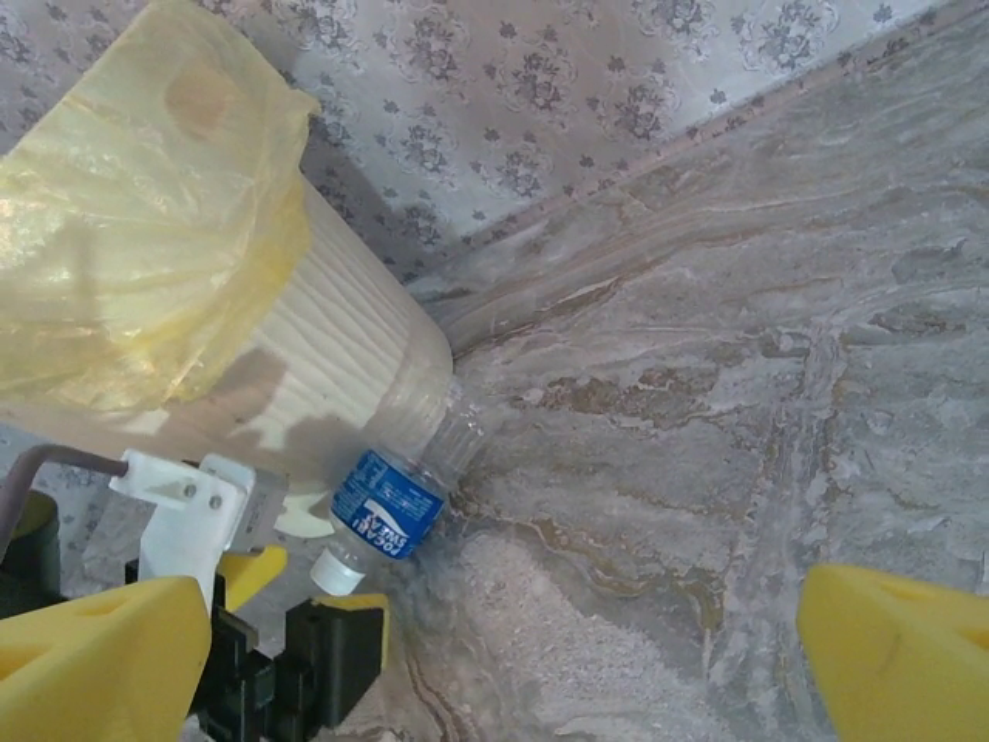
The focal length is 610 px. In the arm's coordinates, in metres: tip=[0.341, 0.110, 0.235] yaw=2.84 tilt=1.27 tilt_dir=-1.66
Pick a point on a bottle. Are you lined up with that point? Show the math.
Bottle: pixel (390, 501)
Spot straight below the gripper: below the picture
Gap right in the picture ~ -0.185 m
Gap up in the picture ~ 0.160 m
Picture right, in the arm's axes = (cos(yaw), sin(yaw)) = (cos(2.84), sin(2.84)) = (-0.955, 0.297)
Picture up, in the arm's axes = (-sin(yaw), cos(yaw)) = (-0.297, -0.955)
Move = gap right * picture right + gap up * picture up = -0.185 * (-0.955, 0.297) + 0.160 * (-0.297, -0.955) = (0.129, -0.208) m
New position = tip + move = (0.341, 0.110) + (0.129, -0.208) = (0.470, -0.098) m
Length of the move = sqrt(0.129**2 + (-0.208)**2) = 0.245 m
Lined up (within 0.02 m)? 0.245 >= 0.02, so no
